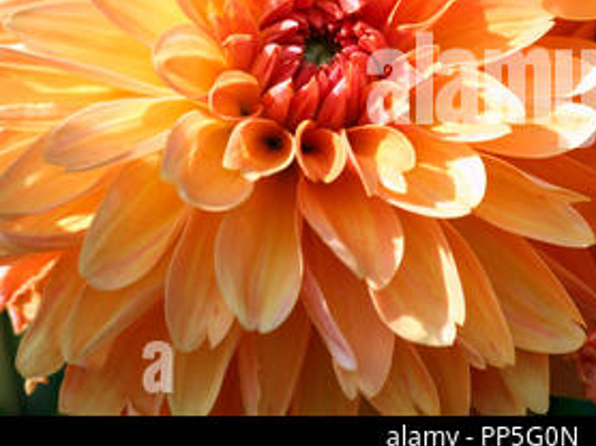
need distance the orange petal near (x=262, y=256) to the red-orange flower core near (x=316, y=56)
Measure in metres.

0.035

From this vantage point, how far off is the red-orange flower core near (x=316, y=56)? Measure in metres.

0.296

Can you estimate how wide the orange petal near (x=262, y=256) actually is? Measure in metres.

0.013

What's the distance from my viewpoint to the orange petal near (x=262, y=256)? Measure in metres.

0.279

